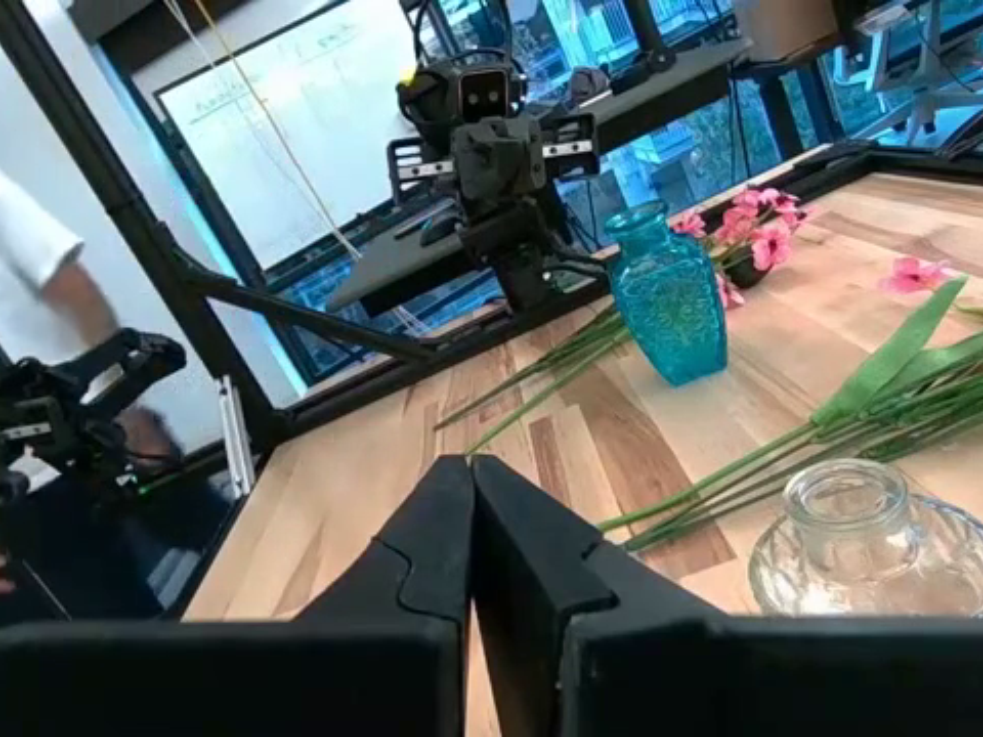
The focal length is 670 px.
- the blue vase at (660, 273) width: 6.3 cm.
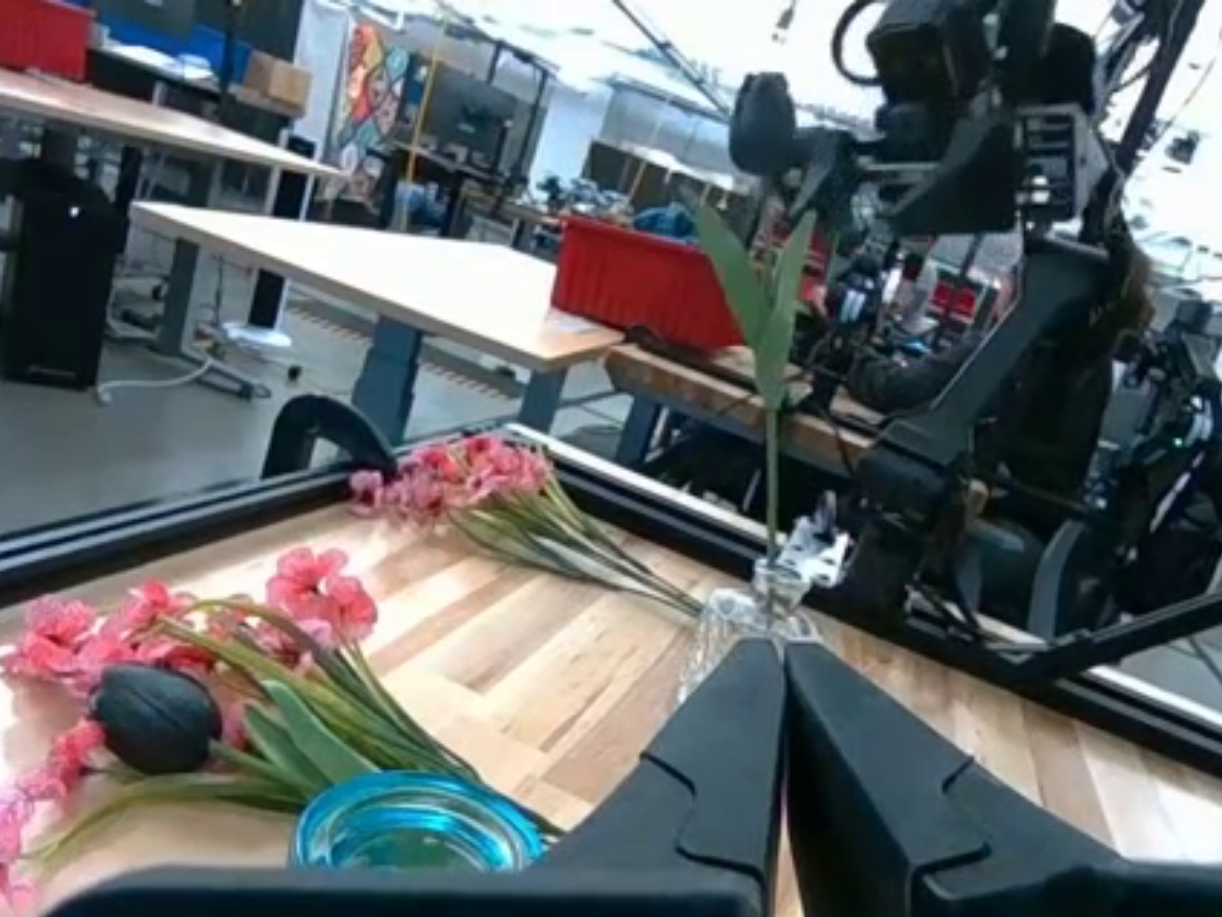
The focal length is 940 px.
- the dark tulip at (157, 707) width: 4.4 cm.
